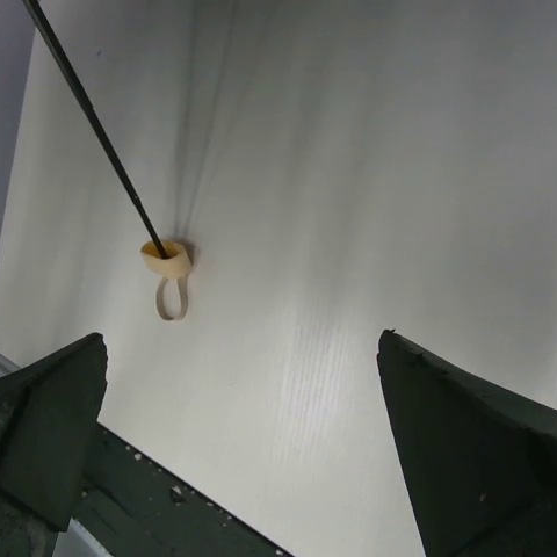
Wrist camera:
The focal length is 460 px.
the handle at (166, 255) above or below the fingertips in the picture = above
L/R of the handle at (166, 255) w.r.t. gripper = left
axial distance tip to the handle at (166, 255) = 223 mm
